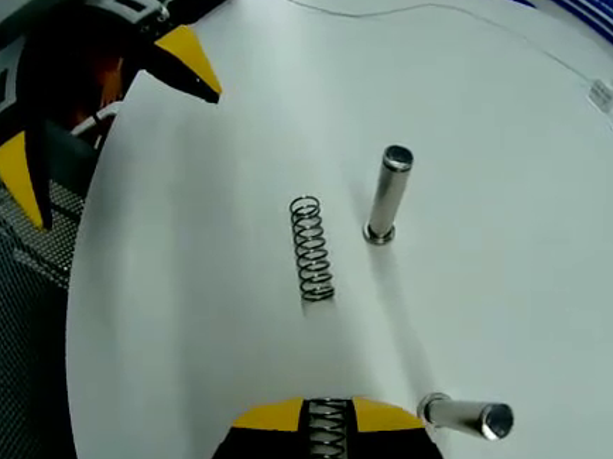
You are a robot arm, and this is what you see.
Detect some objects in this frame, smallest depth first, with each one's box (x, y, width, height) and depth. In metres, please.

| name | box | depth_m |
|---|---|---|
| silver metal pin | [417, 393, 97, 48] | 0.064 |
| silver metal pin | [364, 145, 50, 99] | 0.100 |

